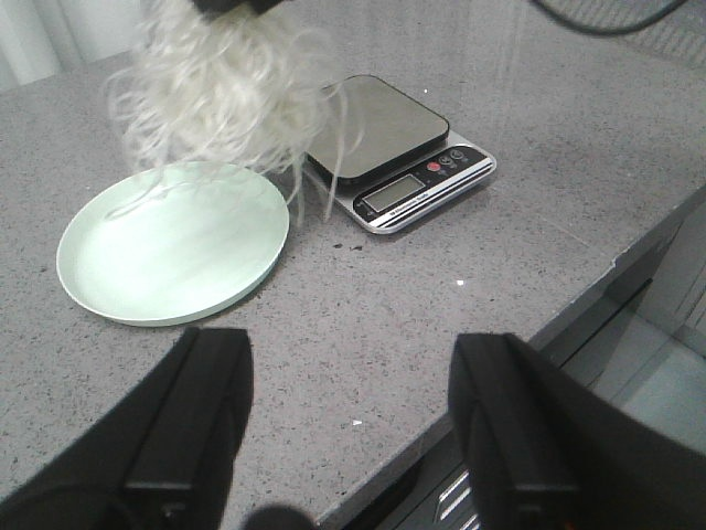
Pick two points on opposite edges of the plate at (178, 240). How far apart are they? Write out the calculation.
Real size ≈ 17.9 cm
Opposite edges: (59, 275), (288, 214)
Size in the image = √((288 − 59)² + (275 − 214)²) = 237 px
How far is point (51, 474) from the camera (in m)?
0.072
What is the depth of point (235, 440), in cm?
9.9
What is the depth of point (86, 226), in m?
0.455
